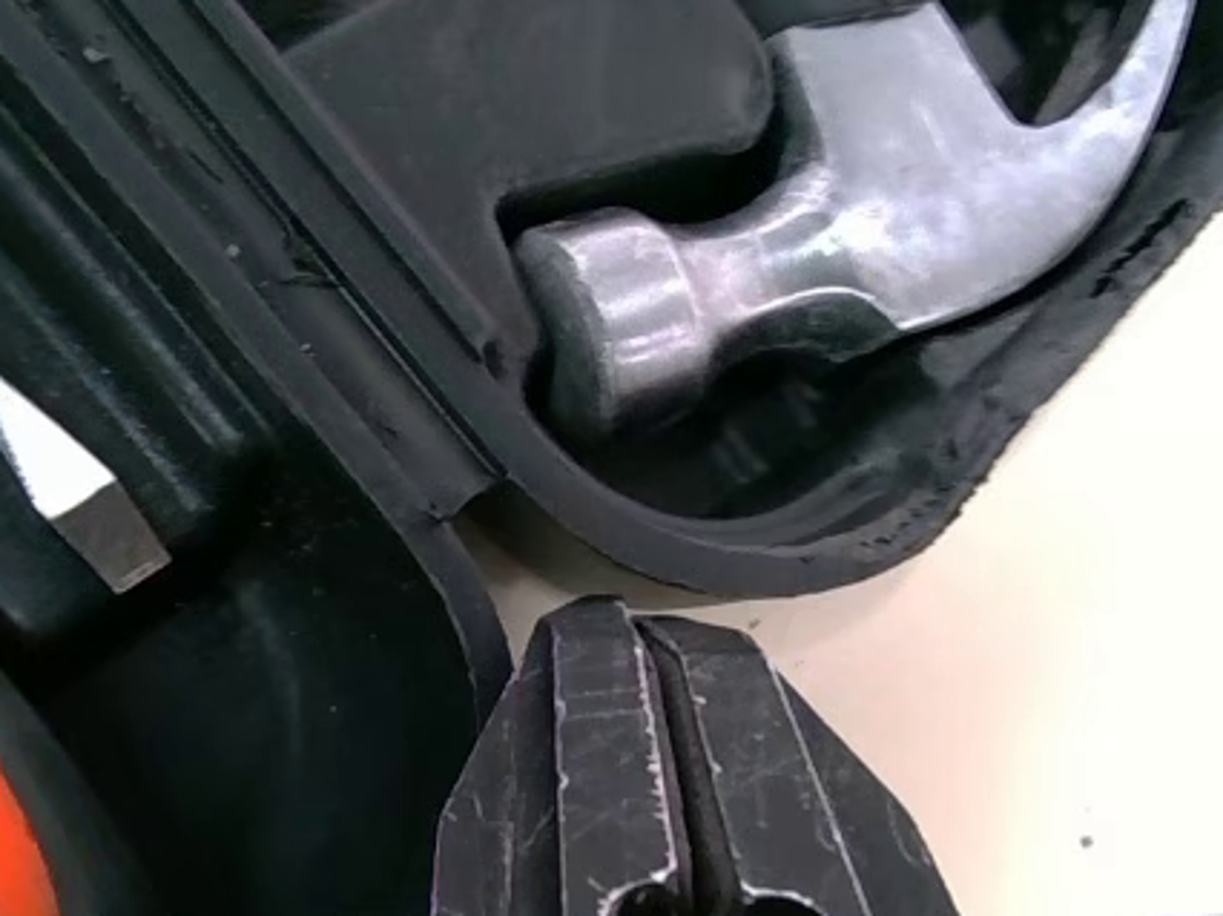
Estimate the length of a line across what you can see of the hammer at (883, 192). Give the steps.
True span: about 3.3 cm
Endpoints: (829, 27), (928, 327)
Span in the image = sqrt((928 - 829)^2 + (327 - 27)^2) = 316 px
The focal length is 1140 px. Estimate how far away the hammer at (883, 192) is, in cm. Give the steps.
Depth = focal length * true span / span in the image = 1140 * 3.3 / 316 = 11.9 cm
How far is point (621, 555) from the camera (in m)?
0.097
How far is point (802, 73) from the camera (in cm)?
11.6
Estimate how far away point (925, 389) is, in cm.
12.2
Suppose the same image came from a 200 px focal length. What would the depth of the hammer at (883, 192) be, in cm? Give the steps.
Depth = focal length * true span / span in the image = 200 * 3.3 / 316 = 2.1 cm
